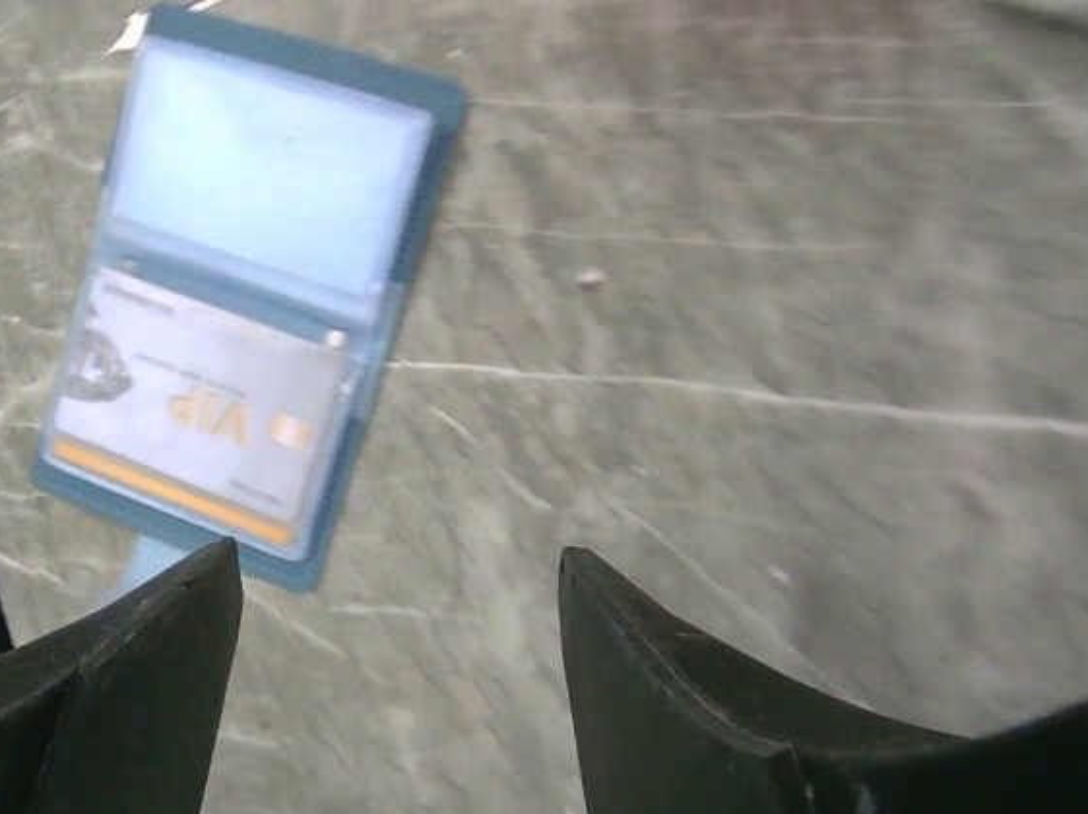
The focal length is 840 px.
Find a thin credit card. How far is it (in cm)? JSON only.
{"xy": [196, 407], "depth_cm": 26.1}
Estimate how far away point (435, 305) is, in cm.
24.9
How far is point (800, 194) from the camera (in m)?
0.22
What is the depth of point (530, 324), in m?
0.24
